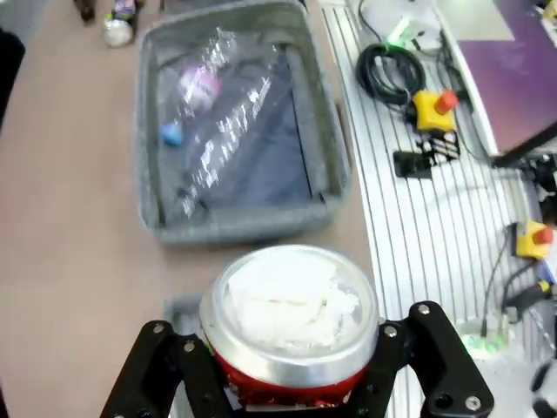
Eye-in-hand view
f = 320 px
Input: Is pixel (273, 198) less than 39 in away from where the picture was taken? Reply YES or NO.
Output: YES.
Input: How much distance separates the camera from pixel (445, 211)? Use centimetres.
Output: 58.1 cm.
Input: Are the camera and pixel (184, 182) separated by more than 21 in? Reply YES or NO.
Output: NO.
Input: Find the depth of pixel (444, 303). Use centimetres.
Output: 54.1 cm.
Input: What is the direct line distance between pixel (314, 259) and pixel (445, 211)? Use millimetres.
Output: 572 mm.
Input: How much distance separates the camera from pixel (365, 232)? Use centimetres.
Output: 41.2 cm.
